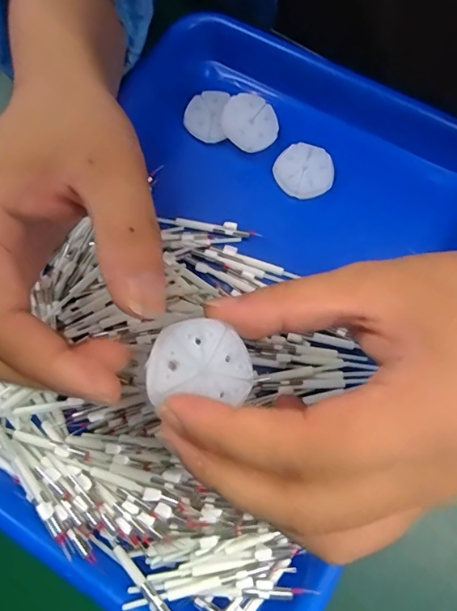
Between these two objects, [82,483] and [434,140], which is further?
[434,140]

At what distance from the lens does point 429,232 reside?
283 millimetres

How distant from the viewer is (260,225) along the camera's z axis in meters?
0.286

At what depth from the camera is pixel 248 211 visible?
290mm

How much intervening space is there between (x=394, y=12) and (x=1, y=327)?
275mm

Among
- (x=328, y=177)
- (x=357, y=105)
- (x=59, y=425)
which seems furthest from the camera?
(x=357, y=105)

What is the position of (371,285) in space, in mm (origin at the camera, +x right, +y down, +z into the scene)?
(52, -7, 162)

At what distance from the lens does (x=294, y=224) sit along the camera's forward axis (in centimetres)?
29.1

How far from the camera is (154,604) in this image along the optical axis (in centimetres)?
20.1

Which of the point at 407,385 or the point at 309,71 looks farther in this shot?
the point at 309,71

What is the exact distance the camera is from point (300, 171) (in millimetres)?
290

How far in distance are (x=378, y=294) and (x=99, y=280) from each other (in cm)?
16.9

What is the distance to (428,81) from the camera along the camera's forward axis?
292 millimetres

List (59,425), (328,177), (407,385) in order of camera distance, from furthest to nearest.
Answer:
(328,177) → (59,425) → (407,385)

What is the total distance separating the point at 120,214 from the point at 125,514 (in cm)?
14.4

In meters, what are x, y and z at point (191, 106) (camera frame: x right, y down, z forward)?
(-0.025, -0.135, 0.304)

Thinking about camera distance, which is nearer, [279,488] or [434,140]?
[279,488]

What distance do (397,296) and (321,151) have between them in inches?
6.51

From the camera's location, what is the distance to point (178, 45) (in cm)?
31.0

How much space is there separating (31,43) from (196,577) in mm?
263

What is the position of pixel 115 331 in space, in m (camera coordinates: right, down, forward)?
(-0.065, 0.015, 0.260)

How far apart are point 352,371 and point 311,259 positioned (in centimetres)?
7.3

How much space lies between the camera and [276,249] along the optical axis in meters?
0.281
